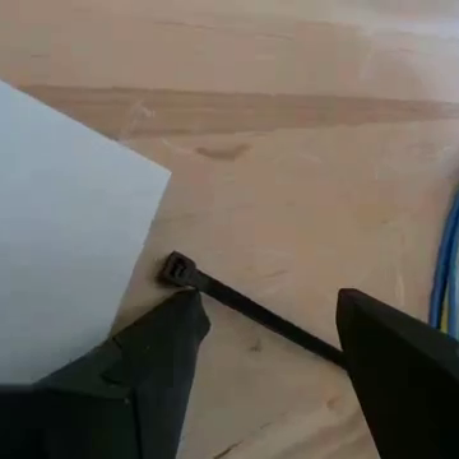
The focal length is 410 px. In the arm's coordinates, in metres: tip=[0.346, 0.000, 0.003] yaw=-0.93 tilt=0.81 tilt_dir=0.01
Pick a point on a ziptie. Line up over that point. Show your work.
Ziptie: at (245, 310)
Spot straight below the gripper: (246, 306)
Offset right in the picture: about -0.001 m
Offset up in the picture: about -0.001 m
Picture right, in the arm's axes = (cos(yaw), sin(yaw)) = (cos(-0.93), sin(-0.93)) = (0.598, -0.802)
Picture up, in the arm's axes = (-sin(yaw), cos(yaw)) = (0.802, 0.598)
Move = offset right * picture right + offset up * picture up = -0.001 * (0.598, -0.802) + (-0.001) * (0.802, 0.598) = (-0.001, 0.000) m
Target = tip + move = (0.346, 0.000) + (-0.001, 0.000) = (0.345, 0.000) m
Distance to move = sqrt((-0.001)^2 + 0.000^2) = 0.001 m
Lined up before the move (within 0.02 m)? 0.001 < 0.02, so yes
